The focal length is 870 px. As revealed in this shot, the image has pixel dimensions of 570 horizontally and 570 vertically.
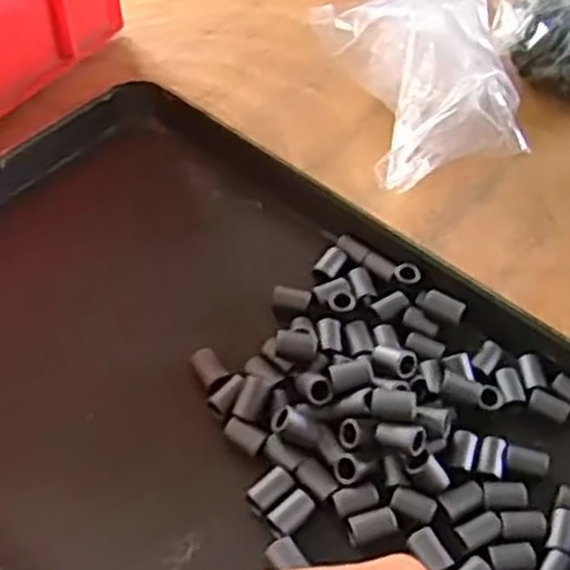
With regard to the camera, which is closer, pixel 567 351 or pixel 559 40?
pixel 567 351

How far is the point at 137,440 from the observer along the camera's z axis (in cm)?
44.1

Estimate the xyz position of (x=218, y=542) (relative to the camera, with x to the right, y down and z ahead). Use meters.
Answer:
(-0.028, 0.113, 0.403)

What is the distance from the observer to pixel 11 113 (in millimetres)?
564

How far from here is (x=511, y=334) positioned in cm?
46.2

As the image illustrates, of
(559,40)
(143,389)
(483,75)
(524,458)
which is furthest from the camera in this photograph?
(559,40)

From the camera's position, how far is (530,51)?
57.7 centimetres

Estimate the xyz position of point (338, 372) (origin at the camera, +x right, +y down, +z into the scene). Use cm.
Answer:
(2.6, 4.2, 42.5)

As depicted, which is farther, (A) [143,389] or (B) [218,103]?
(B) [218,103]

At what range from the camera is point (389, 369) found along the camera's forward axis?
0.43 metres

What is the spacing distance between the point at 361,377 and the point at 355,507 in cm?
6.1

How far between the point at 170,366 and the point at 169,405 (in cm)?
2.2

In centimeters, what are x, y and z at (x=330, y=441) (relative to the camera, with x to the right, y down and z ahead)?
(2.2, 7.4, 42.1)

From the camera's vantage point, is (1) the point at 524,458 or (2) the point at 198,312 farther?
(2) the point at 198,312

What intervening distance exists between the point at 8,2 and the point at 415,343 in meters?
0.32

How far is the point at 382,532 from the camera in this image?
396 mm

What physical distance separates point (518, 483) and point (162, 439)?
17.3 cm

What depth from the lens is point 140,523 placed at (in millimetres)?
414

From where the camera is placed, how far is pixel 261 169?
0.53 meters

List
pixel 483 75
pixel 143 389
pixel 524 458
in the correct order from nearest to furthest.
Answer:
pixel 524 458 < pixel 143 389 < pixel 483 75

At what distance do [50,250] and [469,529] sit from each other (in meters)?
0.28

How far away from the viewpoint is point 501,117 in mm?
524

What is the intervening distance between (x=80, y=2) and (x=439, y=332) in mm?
324
